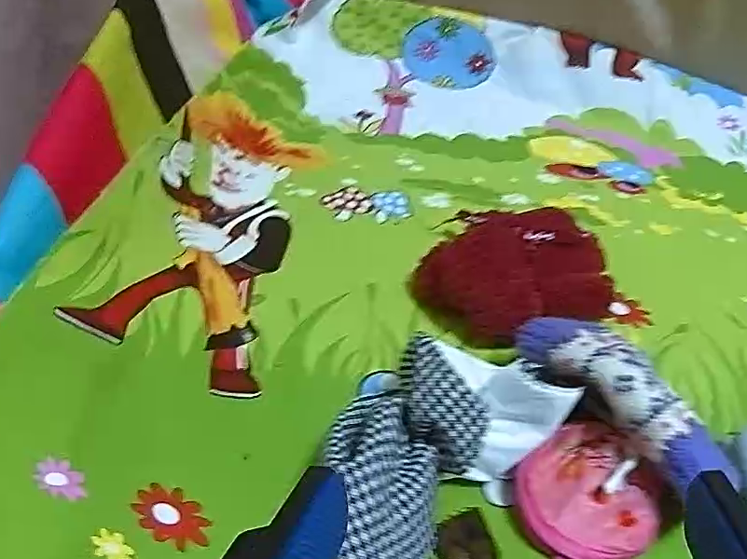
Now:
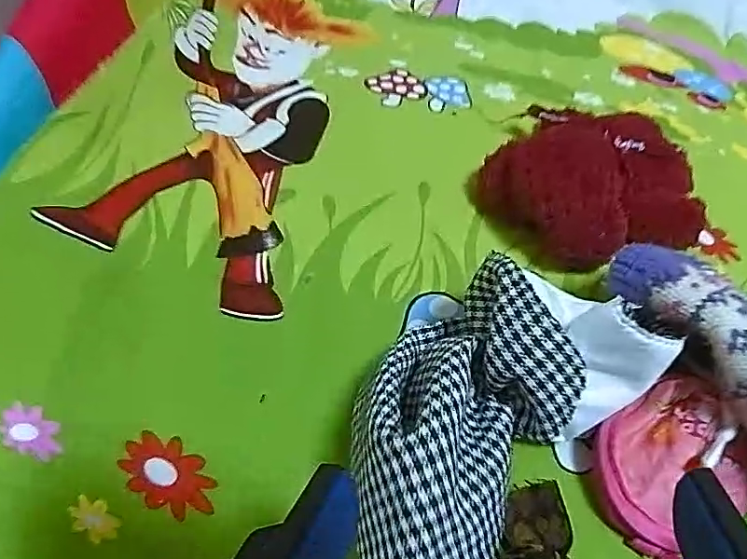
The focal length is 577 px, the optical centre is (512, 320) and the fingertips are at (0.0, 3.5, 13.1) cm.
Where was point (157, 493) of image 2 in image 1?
[163, 530]
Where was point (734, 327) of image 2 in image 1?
[618, 374]
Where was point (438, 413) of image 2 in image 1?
[379, 457]
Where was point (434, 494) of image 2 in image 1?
[375, 518]
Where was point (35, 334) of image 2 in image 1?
[62, 406]
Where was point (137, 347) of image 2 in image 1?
[144, 418]
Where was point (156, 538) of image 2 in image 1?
out of view
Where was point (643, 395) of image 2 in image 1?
[550, 438]
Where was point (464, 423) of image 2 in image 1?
[398, 461]
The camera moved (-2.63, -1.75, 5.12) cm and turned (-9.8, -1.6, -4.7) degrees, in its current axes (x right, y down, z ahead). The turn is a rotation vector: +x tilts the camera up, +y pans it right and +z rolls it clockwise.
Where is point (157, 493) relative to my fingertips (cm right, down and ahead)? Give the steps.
In image 1: (163, 530)
Lens distortion: too large to triangulate
Depth by eye ≈ 15.8 cm
Right of the camera ≈ -11.7 cm
Down from the camera ≈ 5.7 cm
Offset = (right, down, depth) - fingertips = (-11.7, 5.7, 15.8) - (0.0, 3.5, 13.1) = (-11.7, 2.2, 2.7) cm
If I closed now, would that point be between the fingertips? no
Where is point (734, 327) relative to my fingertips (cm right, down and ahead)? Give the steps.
In image 1: (618, 374)
Lens distortion: too large to triangulate
Depth by eye ≈ 19.4 cm
Right of the camera ≈ 7.9 cm
Down from the camera ≈ 0.2 cm
Offset = (right, down, depth) - fingertips = (7.9, 0.2, 19.4) - (0.0, 3.5, 13.1) = (7.9, -3.3, 6.3) cm
If I closed now, would that point be between the fingertips? no
